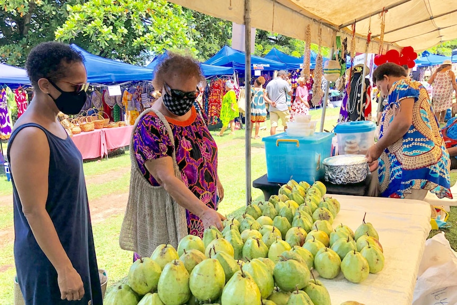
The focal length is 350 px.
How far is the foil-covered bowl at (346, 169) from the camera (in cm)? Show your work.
Endpoints: (324, 171), (368, 166)
Physical span ≈ 37.1 cm
Span in the image = √((368 - 324)² + (171 - 166)²) = 44 px
Depth = focal length · physical span / span in the image = 350 · 37.1 / 44 = 295.1 cm
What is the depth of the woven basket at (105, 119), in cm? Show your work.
Endpoints: (100, 111), (106, 126)
Physical span ≈ 44.0 cm
Span in the image = √((106 - 100)² + (126 - 111)²) = 16 px
Depth = focal length · physical span / span in the image = 350 · 44.0 / 16 = 962.5 cm
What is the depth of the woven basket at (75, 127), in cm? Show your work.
Endpoints: (75, 118), (76, 134)
Physical span ≈ 34.3 cm
Span in the image = √((76 - 75)² + (134 - 118)²) = 16 px
Depth = focal length · physical span / span in the image = 350 · 34.3 / 16 = 750.3 cm
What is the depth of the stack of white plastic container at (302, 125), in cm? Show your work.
Endpoints: (287, 125), (315, 125)
Physical span ≈ 25.0 cm
Span in the image = 315 - 287 = 28 px
Depth = focal length · physical span / span in the image = 350 · 25.0 / 28 = 312.5 cm
